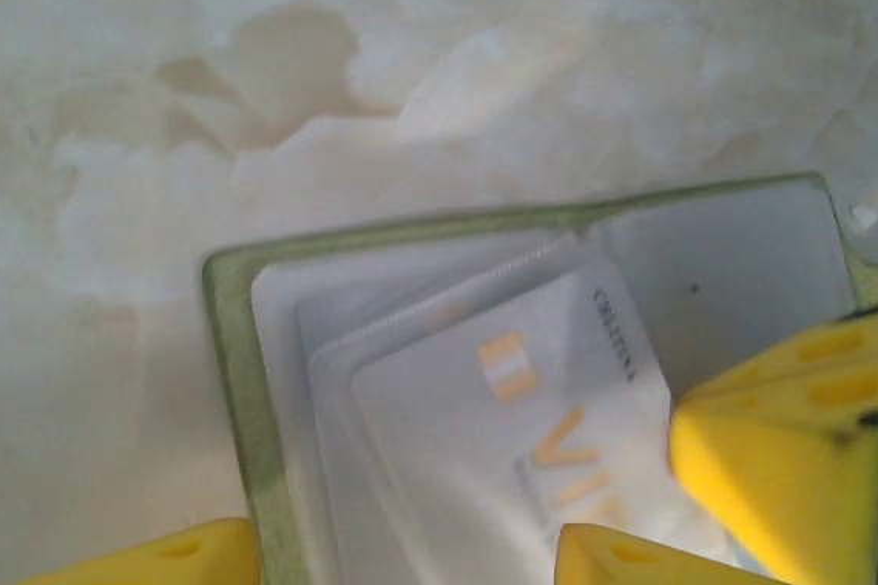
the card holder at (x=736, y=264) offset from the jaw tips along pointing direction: 2.7 inches
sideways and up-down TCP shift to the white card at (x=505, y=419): 0.7 inches right; 0.3 inches up
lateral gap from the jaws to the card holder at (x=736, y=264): 3.1 inches right
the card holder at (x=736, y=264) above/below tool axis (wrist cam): 0.9 inches up
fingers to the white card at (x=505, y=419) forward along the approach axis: 1.0 inches
